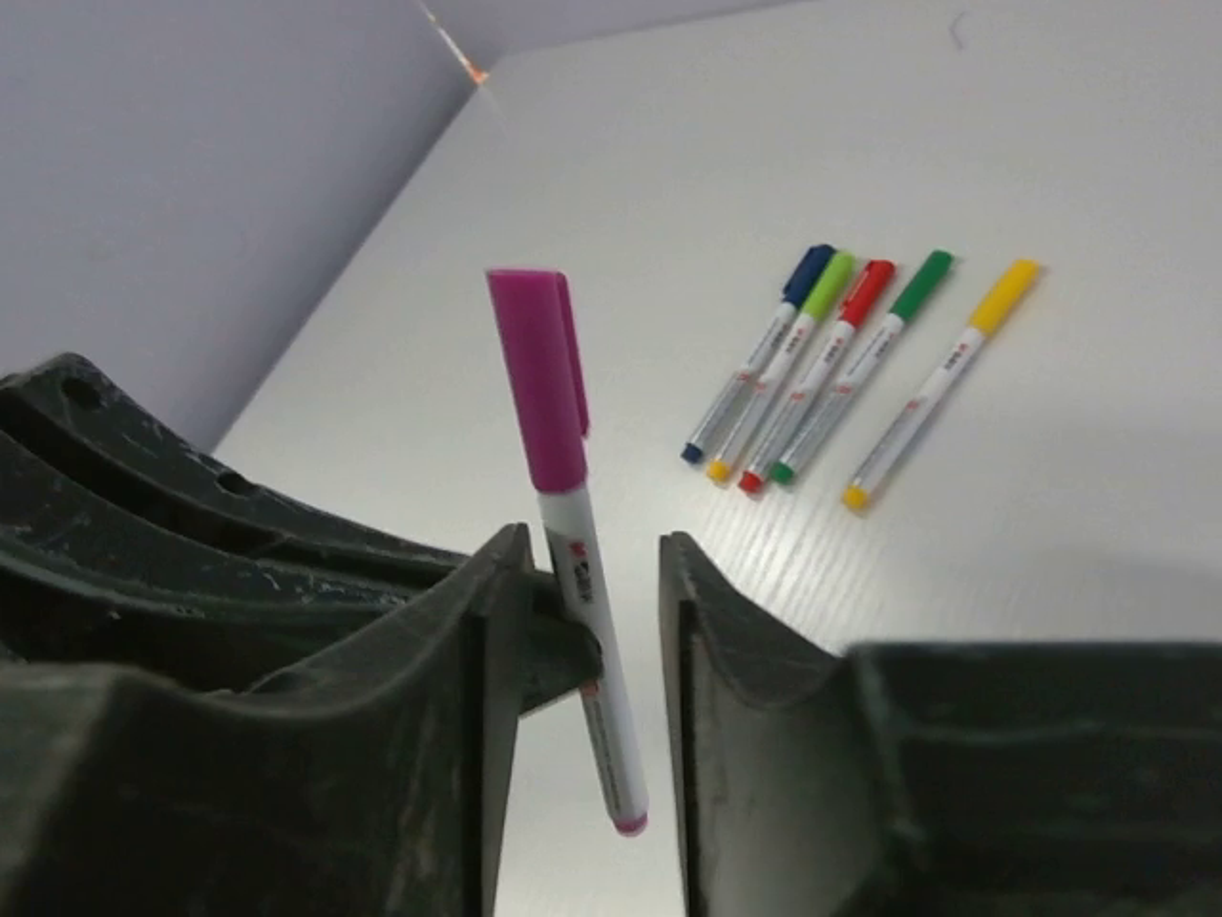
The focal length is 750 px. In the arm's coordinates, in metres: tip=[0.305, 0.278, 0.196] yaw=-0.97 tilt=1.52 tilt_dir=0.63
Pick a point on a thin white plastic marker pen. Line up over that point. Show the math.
Thin white plastic marker pen: at (531, 306)
Spot straight below the gripper: (609, 538)
Error right in the image ≈ 0.012 m, after correcting for the viewing angle (in raw pixels, the point is left of the landing spot)
Error up in the image ≈ 0.019 m
Image right, in the arm's axes = (cos(yaw), sin(yaw)) = (cos(-0.97), sin(-0.97)) = (0.565, -0.825)
Image up, in the arm's axes = (-sin(yaw), cos(yaw)) = (0.825, 0.565)
Move = error right × image right + error up × image up = 0.012 × (0.565, -0.825) + 0.019 × (0.825, 0.565) = (0.022, 0.001) m
Target = tip + move = (0.305, 0.278) + (0.022, 0.001) = (0.327, 0.279) m
Distance to move = √(0.022² + 0.001²) = 0.022 m
Lined up already (within 0.02 m)? 0.022 ≥ 0.02, so no
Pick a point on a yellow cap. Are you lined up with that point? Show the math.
Yellow cap: at (1007, 291)
Spot straight below the gripper: (609, 538)
Error right in the image ≈ 0.105 m
Error up in the image ≈ 0.187 m
Image right, in the arm's axes = (cos(yaw), sin(yaw)) = (cos(-0.97), sin(-0.97)) = (0.565, -0.825)
Image up, in the arm's axes = (-sin(yaw), cos(yaw)) = (0.825, 0.565)
Move = error right × image right + error up × image up = 0.105 × (0.565, -0.825) + 0.187 × (0.825, 0.565) = (0.214, 0.019) m
Target = tip + move = (0.305, 0.278) + (0.214, 0.019) = (0.519, 0.297) m
Distance to move = √(0.214² + 0.019²) = 0.215 m
Lined up (within 0.02 m)? 0.215 ≥ 0.02, so no
